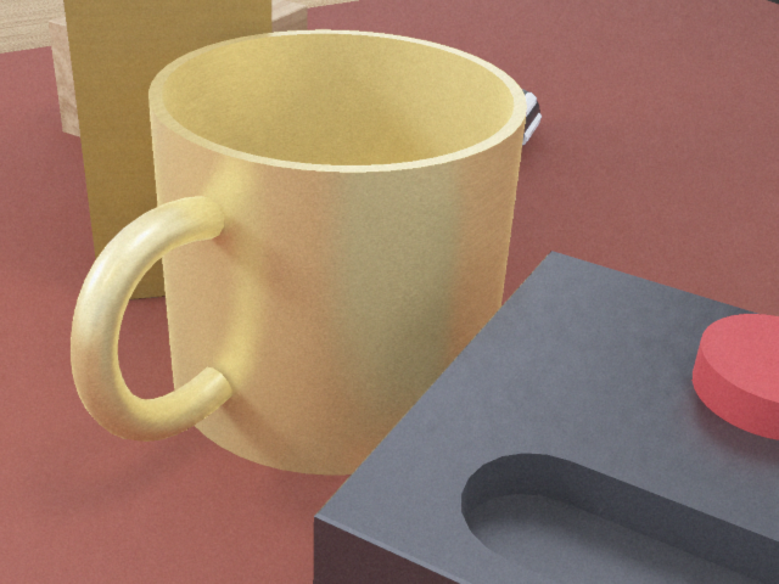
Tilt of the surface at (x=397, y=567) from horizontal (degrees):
90 degrees
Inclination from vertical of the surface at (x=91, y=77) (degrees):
0 degrees
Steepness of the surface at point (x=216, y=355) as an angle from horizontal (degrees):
90 degrees
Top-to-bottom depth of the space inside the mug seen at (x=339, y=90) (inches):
3.1 inches
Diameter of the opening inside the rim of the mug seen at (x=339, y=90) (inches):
3.5 inches
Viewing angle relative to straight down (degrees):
58 degrees
